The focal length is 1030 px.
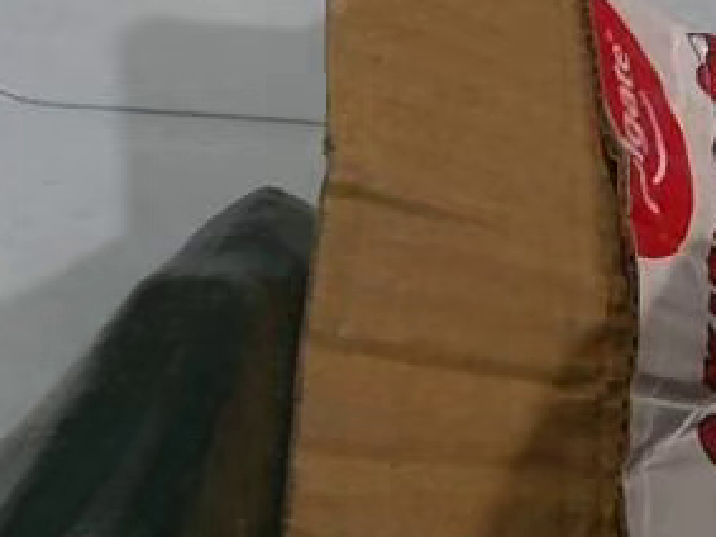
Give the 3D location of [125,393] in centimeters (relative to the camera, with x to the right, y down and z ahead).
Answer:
(-1.4, 0.8, 6.9)

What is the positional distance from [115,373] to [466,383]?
33mm

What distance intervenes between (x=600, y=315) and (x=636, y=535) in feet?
0.07

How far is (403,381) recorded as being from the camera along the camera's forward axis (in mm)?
89

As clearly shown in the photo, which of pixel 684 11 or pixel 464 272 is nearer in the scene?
pixel 464 272

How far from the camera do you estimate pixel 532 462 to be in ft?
0.30

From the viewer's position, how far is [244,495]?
0.07 metres

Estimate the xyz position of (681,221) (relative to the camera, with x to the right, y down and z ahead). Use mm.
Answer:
(36, -5, 110)

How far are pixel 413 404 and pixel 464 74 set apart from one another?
0.04 m

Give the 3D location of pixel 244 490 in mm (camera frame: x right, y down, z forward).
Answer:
(-8, 15, 74)

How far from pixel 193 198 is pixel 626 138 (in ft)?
0.16

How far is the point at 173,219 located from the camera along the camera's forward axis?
11.9 centimetres

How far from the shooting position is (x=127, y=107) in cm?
12.5

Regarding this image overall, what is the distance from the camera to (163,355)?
0.235 feet

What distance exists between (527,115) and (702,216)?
24mm

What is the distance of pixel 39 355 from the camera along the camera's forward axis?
10.7 cm

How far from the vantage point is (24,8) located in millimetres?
130

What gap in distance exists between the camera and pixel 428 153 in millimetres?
100

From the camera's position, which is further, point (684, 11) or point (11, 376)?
point (684, 11)

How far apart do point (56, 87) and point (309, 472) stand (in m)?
0.06

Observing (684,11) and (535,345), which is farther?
(684,11)
